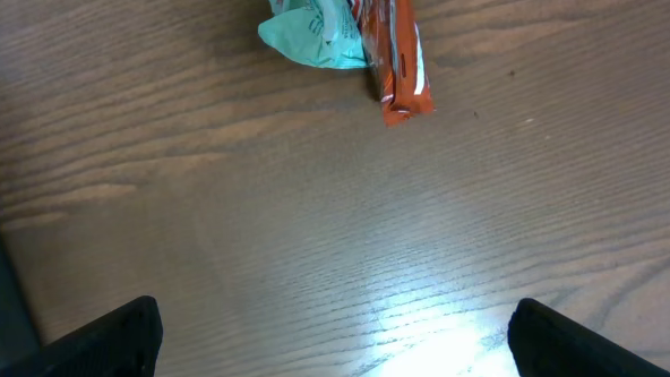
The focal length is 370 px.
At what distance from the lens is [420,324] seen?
27.4cm

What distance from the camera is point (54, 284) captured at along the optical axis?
28.4cm

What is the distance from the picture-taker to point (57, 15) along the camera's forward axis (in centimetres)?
27.1

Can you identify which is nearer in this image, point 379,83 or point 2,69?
point 379,83

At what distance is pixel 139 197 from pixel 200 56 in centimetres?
11.6

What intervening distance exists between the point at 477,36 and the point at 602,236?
170mm

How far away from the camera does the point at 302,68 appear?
0.872ft

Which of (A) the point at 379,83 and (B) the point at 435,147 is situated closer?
(A) the point at 379,83

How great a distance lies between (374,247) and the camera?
0.272m

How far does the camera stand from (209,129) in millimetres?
271

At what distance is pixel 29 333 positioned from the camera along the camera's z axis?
0.915 feet

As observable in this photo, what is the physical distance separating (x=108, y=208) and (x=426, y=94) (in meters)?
0.250

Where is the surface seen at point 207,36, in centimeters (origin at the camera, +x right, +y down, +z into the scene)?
(-9.3, -11.1, 26.7)

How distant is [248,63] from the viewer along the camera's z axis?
0.876 feet

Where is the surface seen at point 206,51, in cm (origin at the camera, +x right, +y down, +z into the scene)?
(-9.4, -10.1, 26.8)

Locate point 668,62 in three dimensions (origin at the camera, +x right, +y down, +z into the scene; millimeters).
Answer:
(232, -87, 256)

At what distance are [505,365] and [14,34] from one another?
0.446 metres

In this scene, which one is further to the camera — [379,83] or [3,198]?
[3,198]

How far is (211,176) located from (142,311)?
191 millimetres

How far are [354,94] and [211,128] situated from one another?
0.109 m

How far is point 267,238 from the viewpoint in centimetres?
27.5
